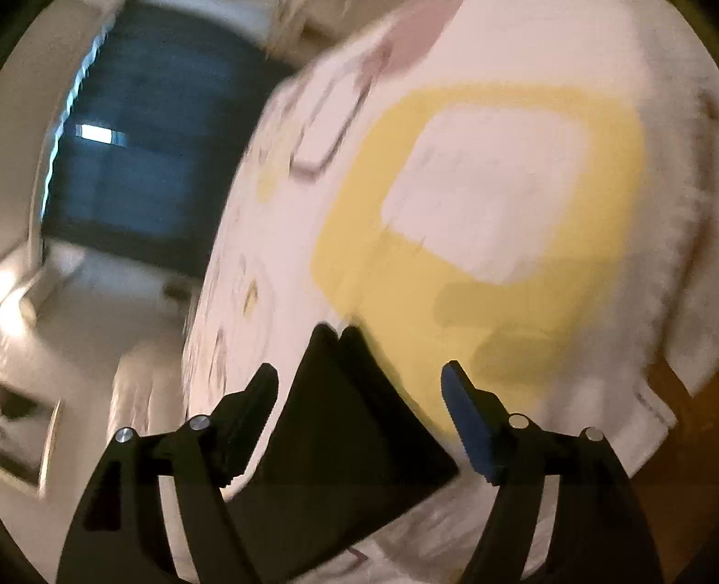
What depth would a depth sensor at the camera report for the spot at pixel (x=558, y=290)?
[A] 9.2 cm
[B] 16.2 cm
A
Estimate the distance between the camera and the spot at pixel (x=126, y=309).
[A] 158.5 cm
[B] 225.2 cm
B
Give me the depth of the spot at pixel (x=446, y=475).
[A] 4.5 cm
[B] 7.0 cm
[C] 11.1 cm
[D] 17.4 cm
C
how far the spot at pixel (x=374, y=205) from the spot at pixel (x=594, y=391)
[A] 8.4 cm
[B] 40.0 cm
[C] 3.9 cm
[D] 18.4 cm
D
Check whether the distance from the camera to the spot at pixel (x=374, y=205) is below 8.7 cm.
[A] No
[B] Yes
A
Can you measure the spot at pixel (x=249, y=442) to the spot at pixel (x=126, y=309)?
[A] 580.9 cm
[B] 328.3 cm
B
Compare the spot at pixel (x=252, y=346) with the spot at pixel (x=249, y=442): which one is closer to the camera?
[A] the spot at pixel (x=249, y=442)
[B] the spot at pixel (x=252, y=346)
A
